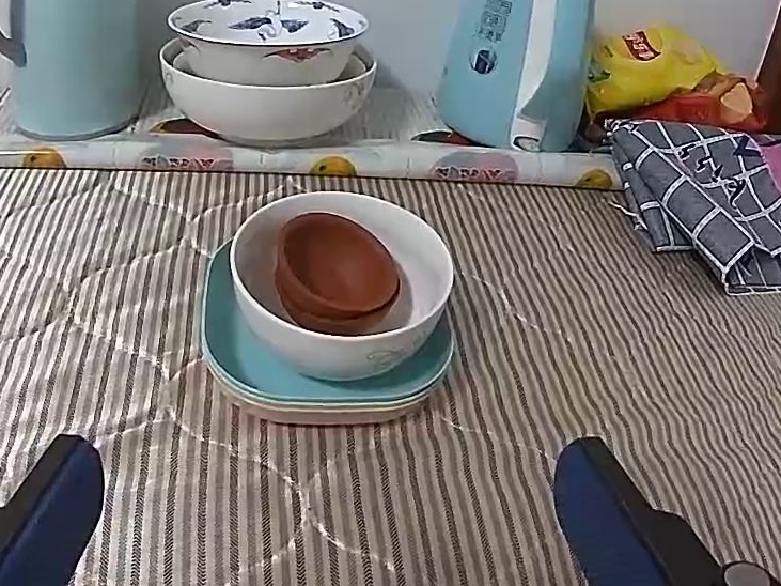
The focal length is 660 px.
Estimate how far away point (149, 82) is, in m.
0.676
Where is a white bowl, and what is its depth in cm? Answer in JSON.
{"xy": [420, 251], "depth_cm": 38.5}
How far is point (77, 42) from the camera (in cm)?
51.4
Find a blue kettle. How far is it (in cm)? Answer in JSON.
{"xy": [69, 44], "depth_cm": 51.3}
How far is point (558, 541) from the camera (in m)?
0.314
